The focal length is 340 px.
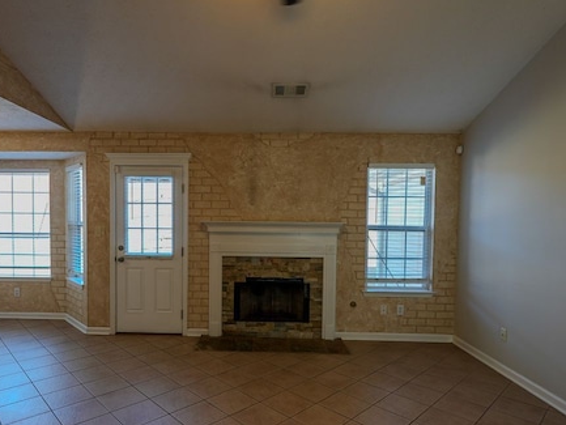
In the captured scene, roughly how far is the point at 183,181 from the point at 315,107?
1713 mm

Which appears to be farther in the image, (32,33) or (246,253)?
(246,253)

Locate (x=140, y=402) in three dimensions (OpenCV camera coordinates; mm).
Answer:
(-1115, 1477, 2451)

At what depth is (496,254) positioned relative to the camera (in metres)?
3.53

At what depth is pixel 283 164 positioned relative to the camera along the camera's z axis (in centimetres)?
410

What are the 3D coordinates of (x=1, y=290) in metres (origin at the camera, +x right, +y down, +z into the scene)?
(-3.88, 1.08, 4.27)

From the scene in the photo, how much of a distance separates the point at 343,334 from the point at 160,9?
12.2 ft

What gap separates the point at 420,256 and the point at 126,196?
144 inches

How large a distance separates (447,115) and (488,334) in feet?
7.60

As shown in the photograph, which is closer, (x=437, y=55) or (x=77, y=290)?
(x=437, y=55)

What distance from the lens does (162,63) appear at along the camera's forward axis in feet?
9.92

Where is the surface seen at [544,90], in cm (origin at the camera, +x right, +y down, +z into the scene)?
(212, -98, 309)

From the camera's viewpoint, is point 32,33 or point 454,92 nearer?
point 32,33

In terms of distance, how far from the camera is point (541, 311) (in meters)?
2.97

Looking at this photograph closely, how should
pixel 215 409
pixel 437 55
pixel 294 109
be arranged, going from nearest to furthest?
pixel 215 409 → pixel 437 55 → pixel 294 109

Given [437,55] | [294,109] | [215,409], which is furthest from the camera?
[294,109]

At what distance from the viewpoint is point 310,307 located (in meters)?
4.06

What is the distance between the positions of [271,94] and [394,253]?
2.35 m

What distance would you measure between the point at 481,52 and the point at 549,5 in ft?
1.56

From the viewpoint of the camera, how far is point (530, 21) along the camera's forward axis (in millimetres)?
2918

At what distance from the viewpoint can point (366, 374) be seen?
10.4 feet

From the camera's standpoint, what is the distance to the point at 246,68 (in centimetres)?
314

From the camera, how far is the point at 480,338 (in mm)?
3693
